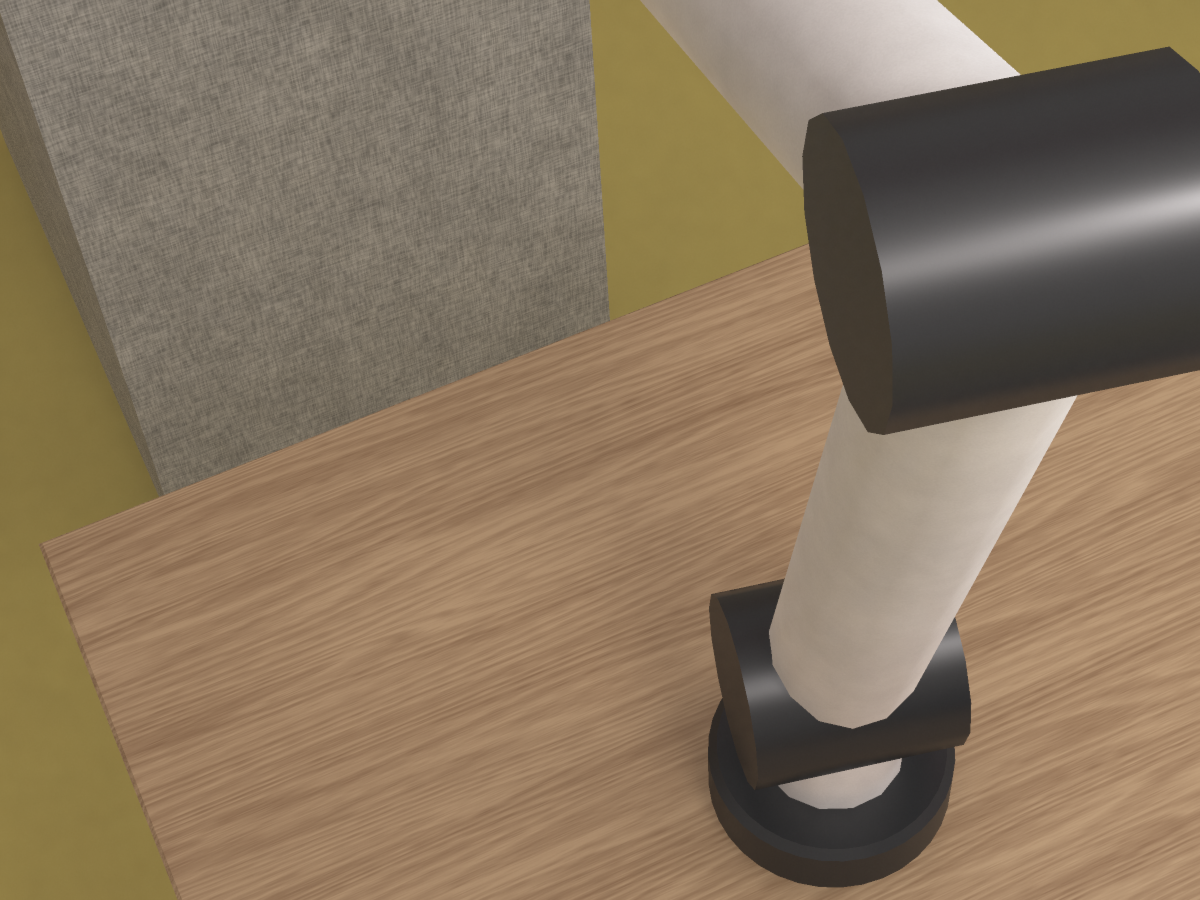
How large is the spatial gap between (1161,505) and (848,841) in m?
0.265

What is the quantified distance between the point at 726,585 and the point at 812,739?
196mm

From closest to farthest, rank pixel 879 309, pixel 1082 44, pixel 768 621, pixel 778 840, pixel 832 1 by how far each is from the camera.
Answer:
pixel 879 309 → pixel 832 1 → pixel 768 621 → pixel 778 840 → pixel 1082 44

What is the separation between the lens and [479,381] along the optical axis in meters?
1.256

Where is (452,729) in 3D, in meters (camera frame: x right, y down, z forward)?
(-0.071, 0.134, 1.135)

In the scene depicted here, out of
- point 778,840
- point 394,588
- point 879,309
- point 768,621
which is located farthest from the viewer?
point 394,588

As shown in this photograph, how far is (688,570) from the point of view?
46.51 inches

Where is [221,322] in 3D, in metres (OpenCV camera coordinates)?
(-0.309, -0.104, 1.935)

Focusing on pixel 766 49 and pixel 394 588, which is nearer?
pixel 766 49

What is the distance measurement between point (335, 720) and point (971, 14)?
5.226 ft

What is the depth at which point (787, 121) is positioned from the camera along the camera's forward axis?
0.677 meters

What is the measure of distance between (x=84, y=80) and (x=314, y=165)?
0.729 ft

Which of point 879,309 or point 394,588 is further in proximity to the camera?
point 394,588

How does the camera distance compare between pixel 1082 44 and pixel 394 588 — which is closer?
pixel 394 588

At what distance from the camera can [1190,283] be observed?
23.15 inches

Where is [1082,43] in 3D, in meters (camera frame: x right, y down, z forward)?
(0.507, -0.427, 2.491)

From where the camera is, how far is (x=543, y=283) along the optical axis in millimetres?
2080

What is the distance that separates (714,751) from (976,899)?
0.135m

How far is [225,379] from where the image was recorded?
1.991m

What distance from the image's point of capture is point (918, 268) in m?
0.577

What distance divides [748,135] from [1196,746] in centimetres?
140.7

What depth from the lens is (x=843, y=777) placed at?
3.408 feet

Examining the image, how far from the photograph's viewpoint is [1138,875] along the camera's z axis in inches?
42.34
